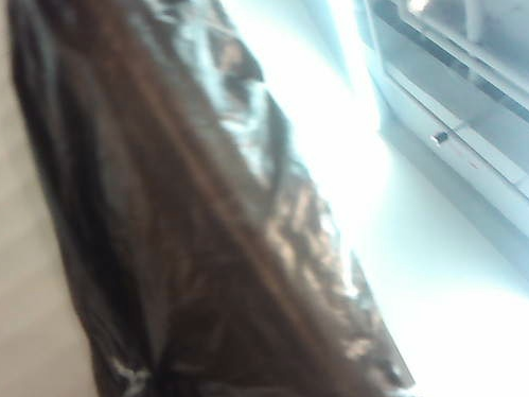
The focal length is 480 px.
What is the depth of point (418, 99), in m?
5.208
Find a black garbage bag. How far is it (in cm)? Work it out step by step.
Pixel: (232, 325)
Endpoints: (59, 237), (311, 180)
Size in the image = sqrt((311 - 59)^2 + (237 - 180)^2) = 258 px
Physical size: about 5.3 cm
Depth = focal length * physical size / size in the image = 480 * 5.3 / 258 = 9.9 cm
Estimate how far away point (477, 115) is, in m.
4.751
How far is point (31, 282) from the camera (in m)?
0.110
